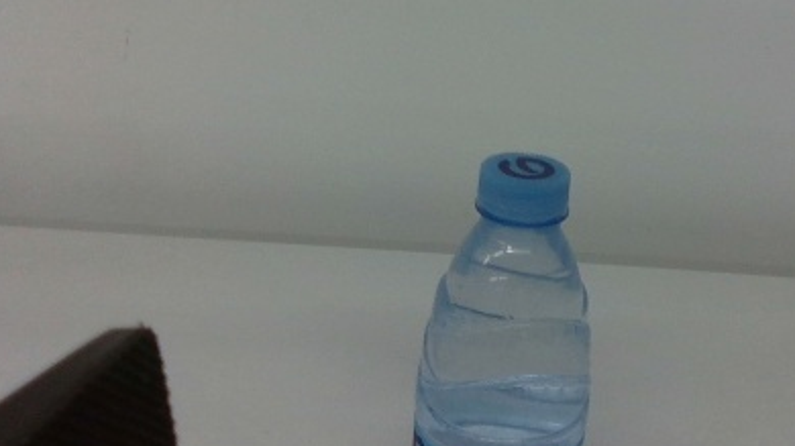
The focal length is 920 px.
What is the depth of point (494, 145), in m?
0.65
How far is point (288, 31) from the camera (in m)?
0.62
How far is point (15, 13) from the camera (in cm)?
61.0
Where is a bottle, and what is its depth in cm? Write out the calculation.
Position in the image: (504, 355)
Edge pixels: (424, 334), (589, 344)
Span in pixels = sqrt((589 - 424)^2 + (344 - 334)^2) = 165 px
Physical span ≈ 6.5 cm
Distance = focal length * physical span / span in pixels = 920 * 6.5 / 165 = 36.2 cm
